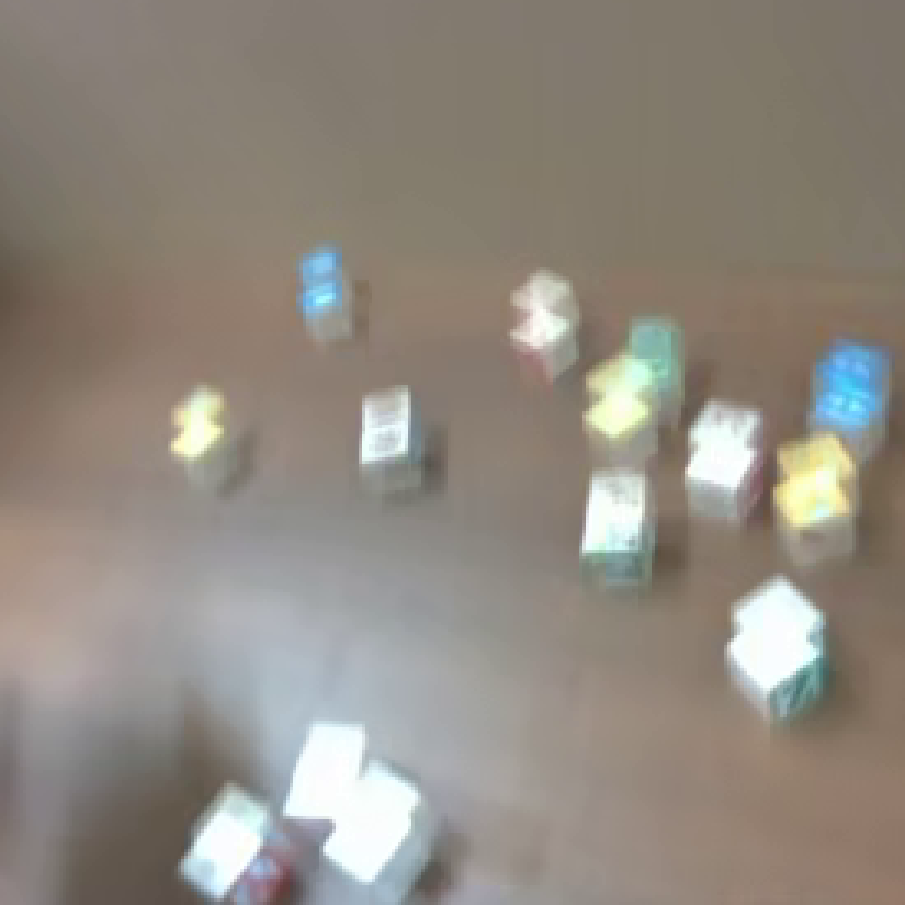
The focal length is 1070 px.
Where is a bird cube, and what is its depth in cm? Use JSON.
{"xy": [241, 853], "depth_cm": 46.3}
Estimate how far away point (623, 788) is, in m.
0.465
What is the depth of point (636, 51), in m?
0.605
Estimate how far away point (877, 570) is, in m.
0.512
